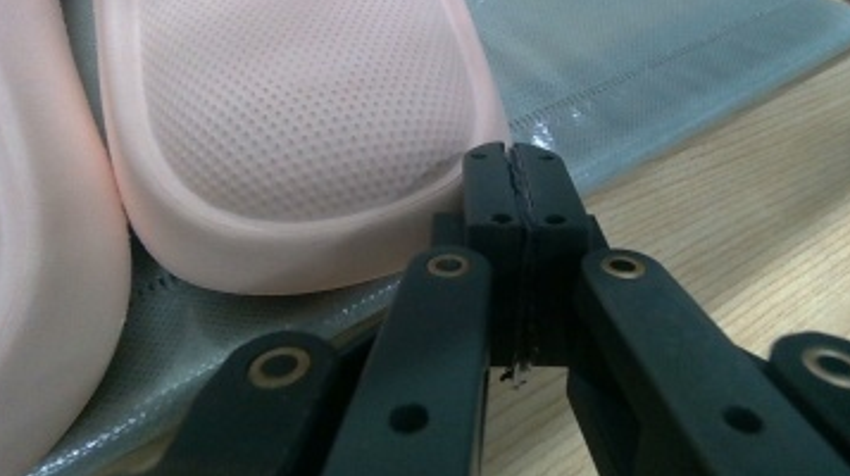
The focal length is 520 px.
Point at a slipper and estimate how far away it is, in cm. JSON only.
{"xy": [301, 101], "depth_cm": 10.5}
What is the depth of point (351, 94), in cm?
10.9
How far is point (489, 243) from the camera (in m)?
0.078
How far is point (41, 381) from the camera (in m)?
0.078
